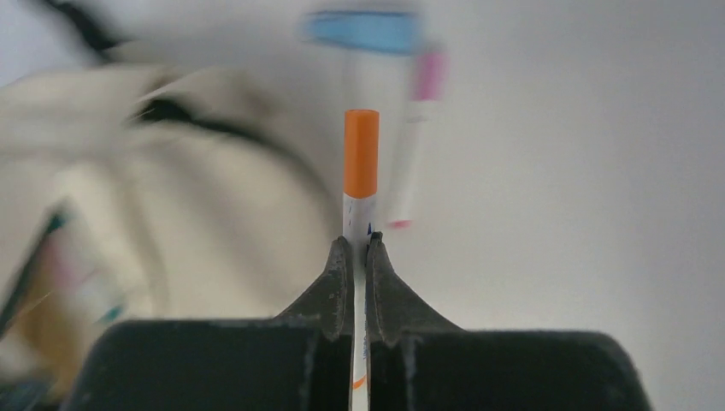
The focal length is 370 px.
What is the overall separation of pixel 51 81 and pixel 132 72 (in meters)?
0.088

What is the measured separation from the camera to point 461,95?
0.244m

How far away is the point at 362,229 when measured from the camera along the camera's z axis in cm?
13.1

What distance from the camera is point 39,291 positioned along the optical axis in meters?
0.281

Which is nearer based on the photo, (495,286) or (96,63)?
(495,286)

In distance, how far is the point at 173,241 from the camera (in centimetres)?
26.5

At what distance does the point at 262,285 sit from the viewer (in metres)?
0.253

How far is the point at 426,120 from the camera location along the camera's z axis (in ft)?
0.835

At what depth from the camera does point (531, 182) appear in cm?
24.0

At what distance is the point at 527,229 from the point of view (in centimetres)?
24.7

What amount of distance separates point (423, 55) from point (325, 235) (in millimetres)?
138

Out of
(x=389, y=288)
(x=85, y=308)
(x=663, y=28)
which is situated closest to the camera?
(x=389, y=288)

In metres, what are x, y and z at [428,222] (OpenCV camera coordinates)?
(0.045, 0.011, 0.268)

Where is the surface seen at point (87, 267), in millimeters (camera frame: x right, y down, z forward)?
(-218, 46, 284)

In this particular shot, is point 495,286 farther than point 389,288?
Yes

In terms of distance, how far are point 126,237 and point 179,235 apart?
0.041 metres

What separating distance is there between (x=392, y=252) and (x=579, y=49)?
17.9 cm

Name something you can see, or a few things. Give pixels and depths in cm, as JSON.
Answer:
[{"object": "bag", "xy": [171, 197], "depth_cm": 25.8}, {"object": "pink-capped marker", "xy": [417, 128], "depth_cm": 25.8}, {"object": "orange cap", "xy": [361, 163], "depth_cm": 12.1}]
